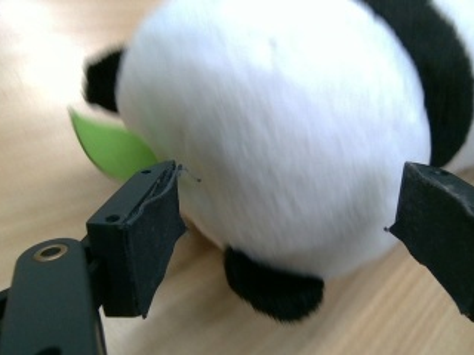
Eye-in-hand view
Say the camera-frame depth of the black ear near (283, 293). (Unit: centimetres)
12.4 cm
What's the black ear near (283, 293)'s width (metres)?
0.017 m
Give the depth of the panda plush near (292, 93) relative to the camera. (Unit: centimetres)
9.9 cm
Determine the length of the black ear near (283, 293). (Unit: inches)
1.5 in
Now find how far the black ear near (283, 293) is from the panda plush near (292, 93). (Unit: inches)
2.9 in
